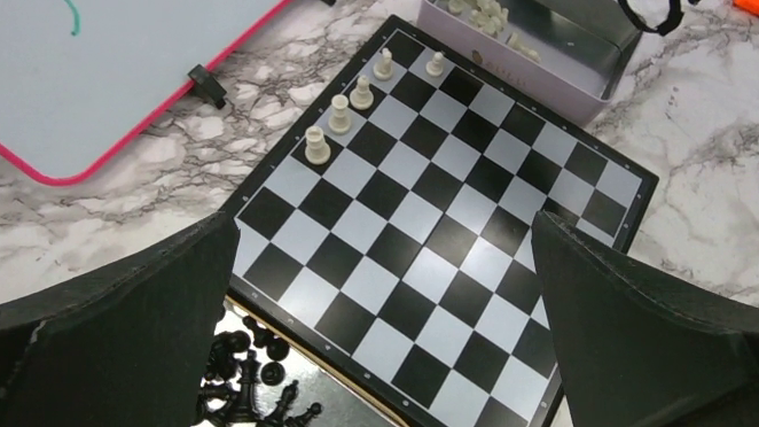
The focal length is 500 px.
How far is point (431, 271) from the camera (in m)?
0.37
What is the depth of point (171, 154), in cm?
40.1
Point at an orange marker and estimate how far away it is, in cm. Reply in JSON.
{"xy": [754, 5], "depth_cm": 54.6}
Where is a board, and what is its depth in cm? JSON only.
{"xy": [383, 265], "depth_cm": 37.1}
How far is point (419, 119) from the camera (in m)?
0.42
